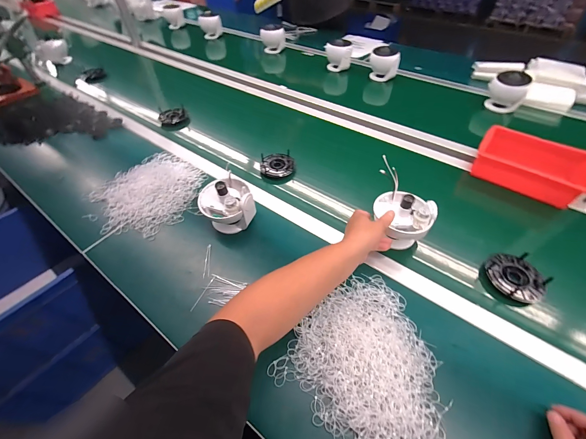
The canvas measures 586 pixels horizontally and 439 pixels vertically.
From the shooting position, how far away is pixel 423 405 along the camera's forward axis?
391 millimetres

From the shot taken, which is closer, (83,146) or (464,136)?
(83,146)

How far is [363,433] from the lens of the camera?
373 mm

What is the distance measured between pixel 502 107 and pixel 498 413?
98.8cm

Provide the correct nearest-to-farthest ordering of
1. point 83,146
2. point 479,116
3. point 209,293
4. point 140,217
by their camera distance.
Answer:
point 209,293 → point 140,217 → point 83,146 → point 479,116

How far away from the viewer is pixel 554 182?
0.615 meters

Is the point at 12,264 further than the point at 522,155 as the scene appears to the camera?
Yes

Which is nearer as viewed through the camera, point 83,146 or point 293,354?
point 293,354

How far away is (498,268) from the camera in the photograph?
522 mm

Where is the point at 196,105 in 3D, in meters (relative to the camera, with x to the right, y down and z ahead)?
(-0.632, -0.746, 1.729)

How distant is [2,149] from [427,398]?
4.342 ft

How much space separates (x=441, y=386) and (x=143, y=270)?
596 mm

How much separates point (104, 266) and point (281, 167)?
485 mm

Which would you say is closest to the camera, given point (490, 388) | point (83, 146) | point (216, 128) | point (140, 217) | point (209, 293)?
point (490, 388)

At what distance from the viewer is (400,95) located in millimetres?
1161

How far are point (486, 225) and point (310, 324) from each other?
0.624 m

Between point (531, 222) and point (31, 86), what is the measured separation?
185.6 cm

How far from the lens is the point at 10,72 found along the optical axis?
3.364 ft

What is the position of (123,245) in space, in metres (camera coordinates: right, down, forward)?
(-0.392, 0.060, 0.608)

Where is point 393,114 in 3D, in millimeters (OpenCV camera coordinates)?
(459, -484, 1213)

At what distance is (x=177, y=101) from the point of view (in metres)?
1.707

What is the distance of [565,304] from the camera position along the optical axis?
0.909 metres

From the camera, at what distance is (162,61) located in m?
1.429
